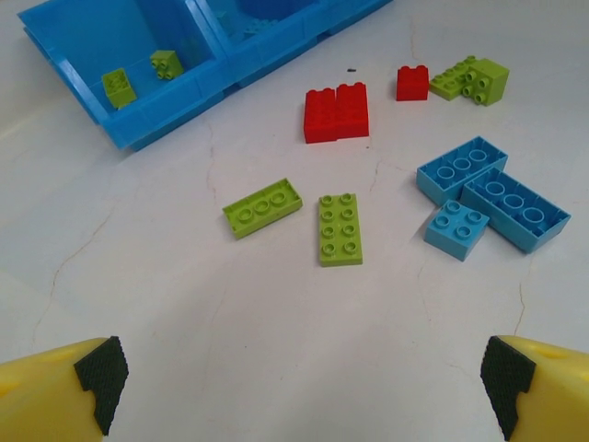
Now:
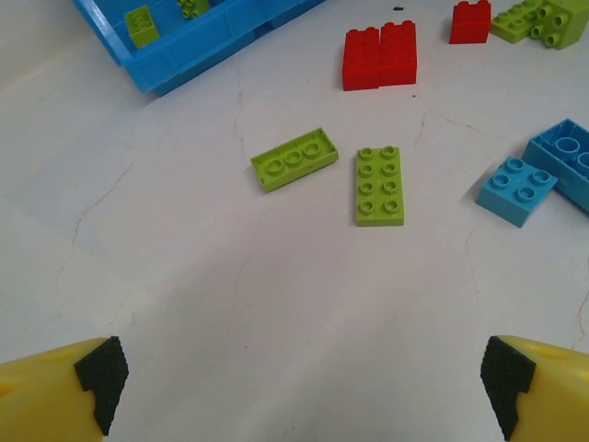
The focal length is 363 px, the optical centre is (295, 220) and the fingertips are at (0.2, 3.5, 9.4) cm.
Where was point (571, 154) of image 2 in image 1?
[499, 196]
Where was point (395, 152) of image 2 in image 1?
[352, 198]
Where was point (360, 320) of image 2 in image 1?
[328, 354]
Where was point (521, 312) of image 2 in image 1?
[467, 337]
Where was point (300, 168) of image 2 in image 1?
[268, 216]
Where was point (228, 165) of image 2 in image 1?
[202, 214]
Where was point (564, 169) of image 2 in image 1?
[493, 210]
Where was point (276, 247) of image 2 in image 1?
[248, 289]
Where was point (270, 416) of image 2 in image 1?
out of view
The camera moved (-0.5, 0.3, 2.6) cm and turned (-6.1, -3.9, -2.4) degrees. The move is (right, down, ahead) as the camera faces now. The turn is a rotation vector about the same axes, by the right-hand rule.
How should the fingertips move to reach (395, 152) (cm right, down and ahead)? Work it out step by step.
In image 1: (352, 198)
Lens distortion: small
Without the rotation = (352, 198) rotated by (6.1, 3.9, 2.4) degrees = (380, 161)
Disparity in x = 380 - 395 = -15 px
Pixels from centre = 380 - 295 = 85 px
Depth = (focal length * move right - pixels from centre * move ahead) / disparity = (363 * (-0.5) - 85 * 2.6) / (-15) = (-181.5 - 221) / (-15) = -402.5 / (-15) = 26.8 cm
Right of the camera = (x - centre x) * depth / focal length = (395 - 295) * 26.8 / 363 = 7.4 cm
Down from the camera = (y - centre y) * depth / focal length = (152 - 220) * 26.8 / 363 = -5.0 cm
From the fingertips = (right, down, depth) - fingertips = (7.4, -5.0, 26.8) - (0.2, 3.5, 9.4) = (7.2, -8.5, 17.4) cm
Between the fingers? no
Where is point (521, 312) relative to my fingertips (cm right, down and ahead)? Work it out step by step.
In image 1: (467, 337)
Lens distortion: small
Without the rotation = (467, 337) rotated by (6.1, 3.9, 2.4) degrees = (488, 306)
Disparity in x = 488 - 521 = -33 px
Pixels from centre = 488 - 295 = 193 px
Depth = (focal length * move right - pixels from centre * move ahead) / disparity = (363 * (-0.5) - 193 * 2.6) / (-33) = (-181.5 - 501.8) / (-33) = -683.3 / (-33) = 20.7 cm
Right of the camera: about 13.1 cm
Down from the camera: about 5.3 cm
From the fingertips = (right, down, depth) - fingertips = (13.1, 5.3, 20.7) - (0.2, 3.5, 9.4) = (12.9, 1.8, 11.3) cm
Between the fingers? no
